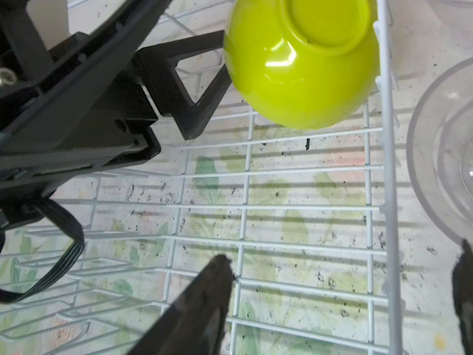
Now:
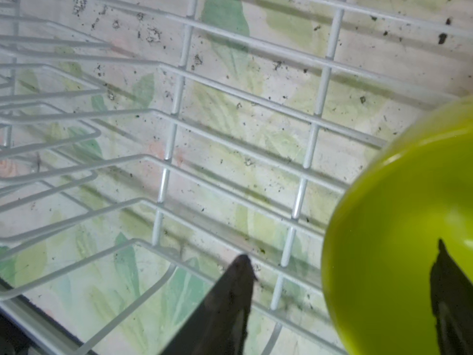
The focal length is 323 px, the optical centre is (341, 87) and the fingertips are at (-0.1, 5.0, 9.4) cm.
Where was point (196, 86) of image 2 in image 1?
[191, 220]
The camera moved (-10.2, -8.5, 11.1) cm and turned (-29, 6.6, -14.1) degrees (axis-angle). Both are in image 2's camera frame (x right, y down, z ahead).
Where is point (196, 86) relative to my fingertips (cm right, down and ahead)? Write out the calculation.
Same point in image 1: (191, 220)
Lens distortion: small, but non-square pixels can throw off triangulation
Depth ≈ 20.0 cm
Right of the camera = (x - centre x) × depth / focal length = (196 - 341) × 20.0 / 323 = -9.0 cm
Down from the camera = (y - centre y) × depth / focal length = (86 - 87) × 20.0 / 323 = -0.1 cm
From the fingertips = (right, down, depth) - fingertips = (-9.0, -0.1, 20.0) - (-0.1, 5.0, 9.4) = (-8.9, -5.1, 10.6) cm
Would the fingertips close on that exact spot? no
